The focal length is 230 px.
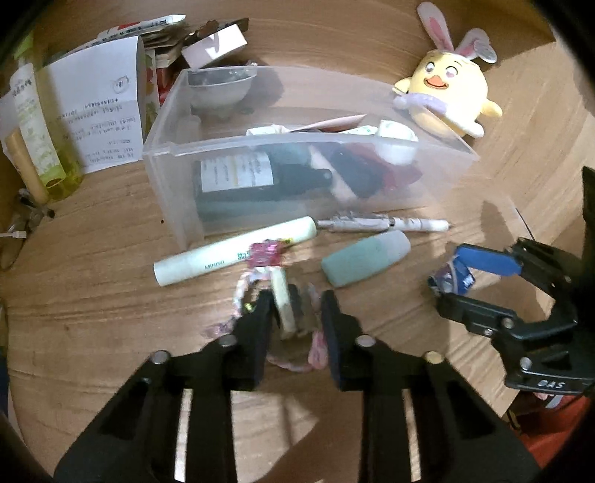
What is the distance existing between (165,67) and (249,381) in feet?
0.890

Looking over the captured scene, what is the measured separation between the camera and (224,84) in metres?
0.188

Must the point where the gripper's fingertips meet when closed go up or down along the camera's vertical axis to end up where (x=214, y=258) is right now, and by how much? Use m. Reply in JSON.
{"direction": "up", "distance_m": 0.025}

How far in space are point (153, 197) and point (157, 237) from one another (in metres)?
0.044

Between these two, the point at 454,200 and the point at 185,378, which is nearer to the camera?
the point at 185,378

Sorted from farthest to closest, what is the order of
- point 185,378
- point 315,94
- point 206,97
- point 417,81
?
point 417,81
point 315,94
point 206,97
point 185,378

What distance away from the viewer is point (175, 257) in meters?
0.122

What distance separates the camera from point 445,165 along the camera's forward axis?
6.05 inches

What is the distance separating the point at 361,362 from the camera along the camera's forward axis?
69 mm

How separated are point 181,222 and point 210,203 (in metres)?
0.023

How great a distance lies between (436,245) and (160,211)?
0.237 m

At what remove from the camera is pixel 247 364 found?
0.069 metres

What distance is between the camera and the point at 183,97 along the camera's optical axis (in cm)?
14.7

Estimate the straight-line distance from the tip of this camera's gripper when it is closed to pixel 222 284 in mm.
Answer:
46

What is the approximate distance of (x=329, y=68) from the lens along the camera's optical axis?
0.306 metres

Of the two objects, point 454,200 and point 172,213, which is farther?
point 454,200

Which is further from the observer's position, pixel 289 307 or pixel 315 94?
pixel 315 94

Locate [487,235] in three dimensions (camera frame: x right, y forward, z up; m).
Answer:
(0.232, 0.207, 0.007)

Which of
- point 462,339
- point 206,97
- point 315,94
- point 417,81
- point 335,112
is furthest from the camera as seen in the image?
point 417,81

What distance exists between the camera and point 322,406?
0.100 m

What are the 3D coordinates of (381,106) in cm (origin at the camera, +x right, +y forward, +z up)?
(11.5, 25.8, 18.4)

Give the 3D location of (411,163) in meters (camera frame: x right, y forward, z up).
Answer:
(0.081, 0.142, 0.055)

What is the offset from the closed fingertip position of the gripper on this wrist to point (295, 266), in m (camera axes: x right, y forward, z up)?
(-0.001, 0.018, 0.018)

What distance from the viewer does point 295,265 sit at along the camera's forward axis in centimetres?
14.9

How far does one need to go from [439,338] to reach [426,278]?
50 mm

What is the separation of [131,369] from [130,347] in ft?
0.044

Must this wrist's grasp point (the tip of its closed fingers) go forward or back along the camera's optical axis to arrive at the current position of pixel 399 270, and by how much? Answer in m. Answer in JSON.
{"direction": "forward", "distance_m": 0.029}
